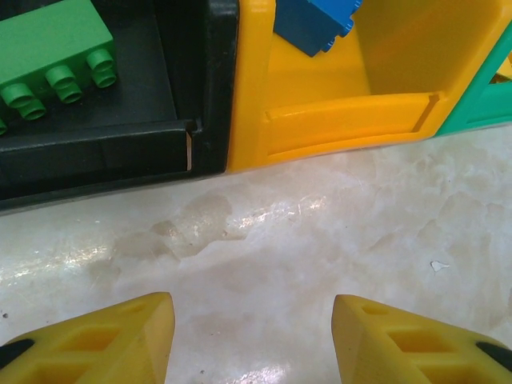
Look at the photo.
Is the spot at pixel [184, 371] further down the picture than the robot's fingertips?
Yes.
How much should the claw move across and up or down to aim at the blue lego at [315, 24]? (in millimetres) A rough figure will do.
Go 31 mm right and 80 mm up.
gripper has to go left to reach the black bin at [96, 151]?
Yes.
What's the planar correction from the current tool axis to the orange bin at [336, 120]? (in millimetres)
To center the orange bin at [336, 120] on the tool axis, the gripper moves 36 mm right and 40 mm up.
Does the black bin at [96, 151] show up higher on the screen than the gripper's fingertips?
Yes.
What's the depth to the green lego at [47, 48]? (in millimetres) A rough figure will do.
The camera is 111 mm from the green lego at [47, 48].
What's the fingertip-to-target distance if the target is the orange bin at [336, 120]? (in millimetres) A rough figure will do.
approx 89 mm
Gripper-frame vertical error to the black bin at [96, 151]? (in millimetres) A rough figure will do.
Go 38 mm up.
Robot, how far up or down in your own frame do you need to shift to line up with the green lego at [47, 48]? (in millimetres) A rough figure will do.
Estimate: 70 mm up.
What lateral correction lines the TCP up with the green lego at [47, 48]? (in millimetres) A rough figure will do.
74 mm left.
